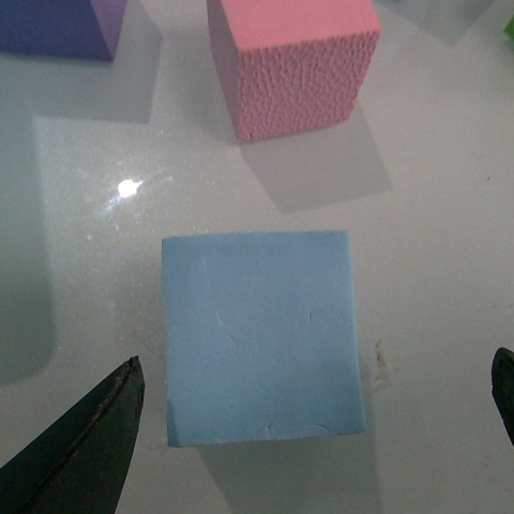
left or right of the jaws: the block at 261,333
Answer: left
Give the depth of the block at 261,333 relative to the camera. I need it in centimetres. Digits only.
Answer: 12.3
